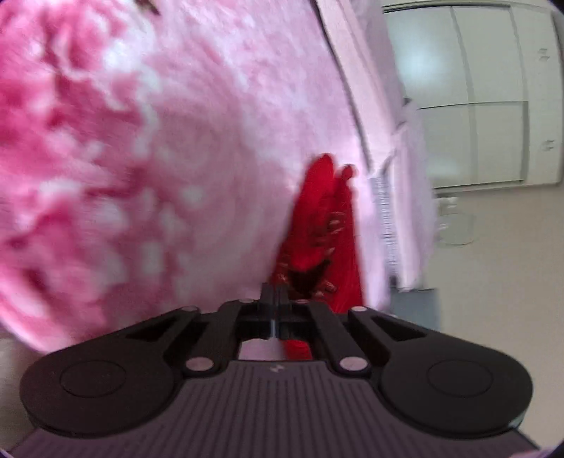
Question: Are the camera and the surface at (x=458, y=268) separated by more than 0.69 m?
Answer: yes

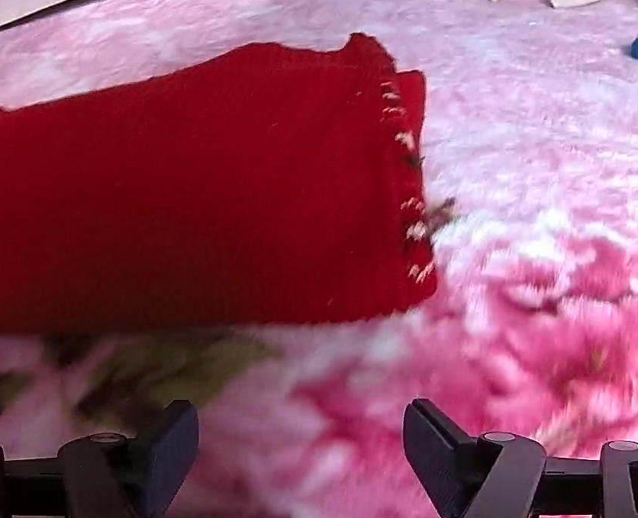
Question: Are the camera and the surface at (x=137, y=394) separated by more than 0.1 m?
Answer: yes

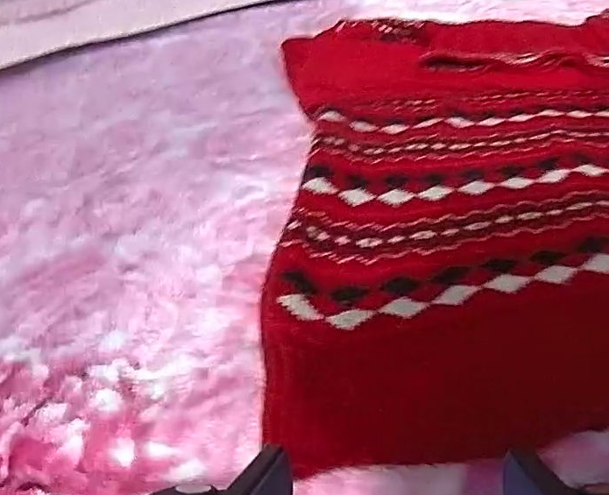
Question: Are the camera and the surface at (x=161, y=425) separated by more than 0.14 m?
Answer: yes

